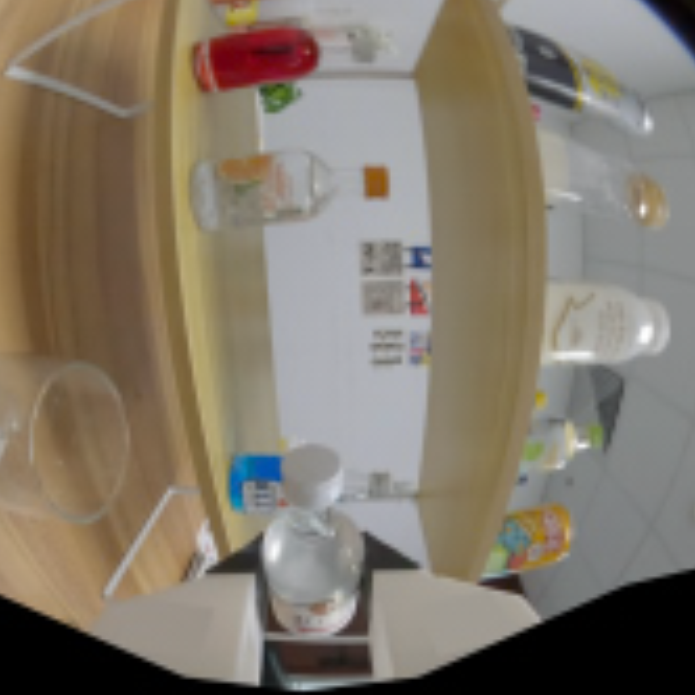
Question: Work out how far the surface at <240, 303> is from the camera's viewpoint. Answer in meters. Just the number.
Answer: 0.251

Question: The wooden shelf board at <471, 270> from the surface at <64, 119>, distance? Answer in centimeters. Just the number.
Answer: 36.0

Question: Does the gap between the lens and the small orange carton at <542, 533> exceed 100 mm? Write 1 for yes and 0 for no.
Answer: 1

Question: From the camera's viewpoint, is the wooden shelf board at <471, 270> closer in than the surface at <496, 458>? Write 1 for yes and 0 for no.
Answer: 0

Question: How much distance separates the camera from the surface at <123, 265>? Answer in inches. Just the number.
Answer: 13.0

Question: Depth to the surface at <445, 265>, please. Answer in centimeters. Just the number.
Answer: 29.5

